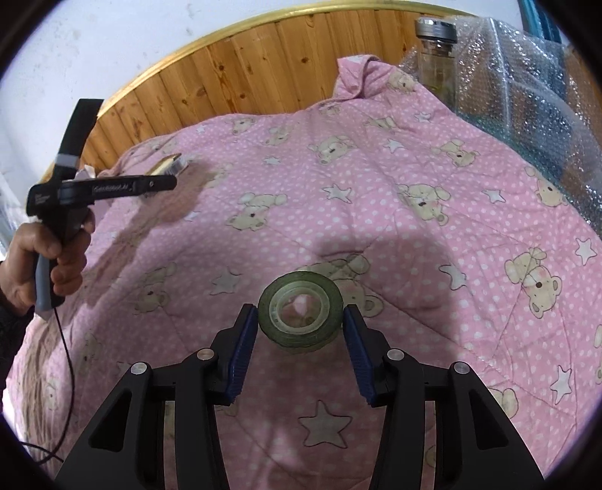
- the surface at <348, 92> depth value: 0.350 metres
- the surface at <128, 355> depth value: 0.152 metres
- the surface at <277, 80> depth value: 0.366 metres
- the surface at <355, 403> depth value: 0.103 metres
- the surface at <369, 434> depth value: 0.089 metres
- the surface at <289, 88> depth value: 0.379 metres
